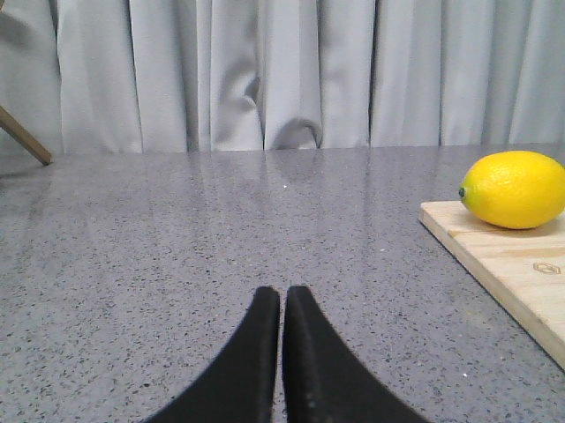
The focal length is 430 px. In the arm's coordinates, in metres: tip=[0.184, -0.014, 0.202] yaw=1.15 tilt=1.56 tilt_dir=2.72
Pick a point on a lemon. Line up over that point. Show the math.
Lemon: at (513, 189)
Where the gripper would land: below the image
Error right in the image ≈ 0.179 m
Error up in the image ≈ 0.212 m
Image right, in the arm's axes = (cos(yaw), sin(yaw)) = (cos(1.15), sin(1.15)) = (0.408, 0.913)
Image up, in the arm's axes = (-sin(yaw), cos(yaw)) = (-0.913, 0.408)
Move = error right * image right + error up * image up = 0.179 * (0.408, 0.913) + 0.212 * (-0.913, 0.408) = (-0.121, 0.250) m
New position = tip + move = (0.184, -0.014) + (-0.121, 0.250) = (0.063, 0.236) m
Distance to move = sqrt((-0.121)^2 + 0.250^2) = 0.278 m
Lined up already (within 0.02 m)? 0.278 >= 0.02, so no
